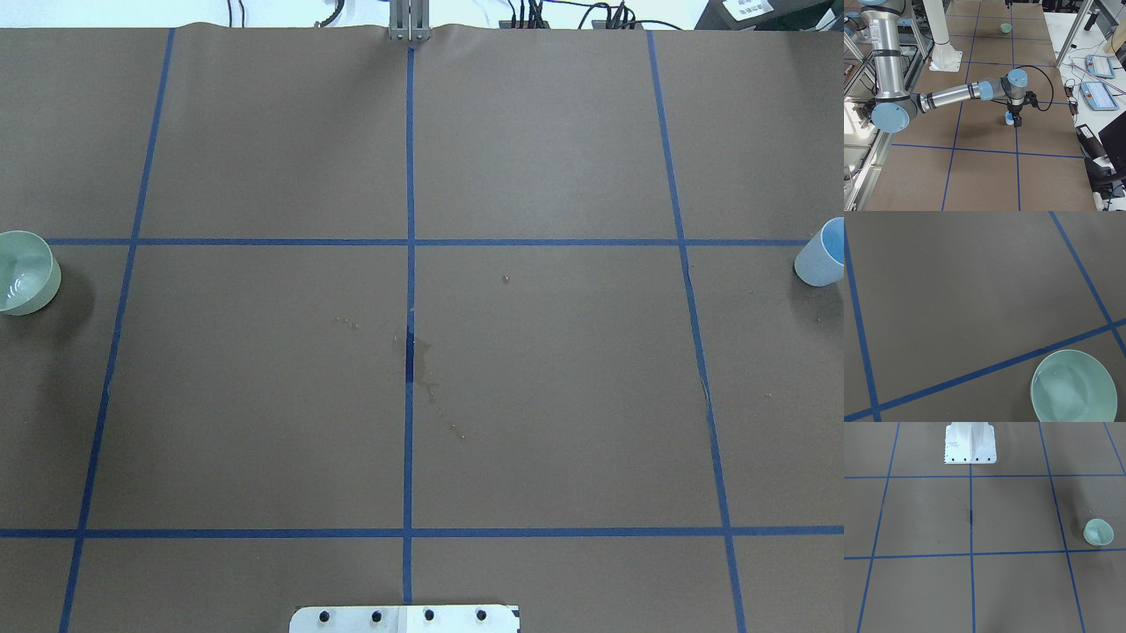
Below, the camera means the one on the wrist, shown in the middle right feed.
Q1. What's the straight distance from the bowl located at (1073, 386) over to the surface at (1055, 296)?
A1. 15.5cm

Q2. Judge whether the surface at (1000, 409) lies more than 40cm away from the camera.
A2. no

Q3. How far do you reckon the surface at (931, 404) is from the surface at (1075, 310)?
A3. 28.5cm

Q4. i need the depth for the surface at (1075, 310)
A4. 36.2cm

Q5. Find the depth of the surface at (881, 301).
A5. 34.0cm

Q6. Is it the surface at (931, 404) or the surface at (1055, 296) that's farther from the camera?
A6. the surface at (1055, 296)

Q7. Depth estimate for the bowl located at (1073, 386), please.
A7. 32.4cm

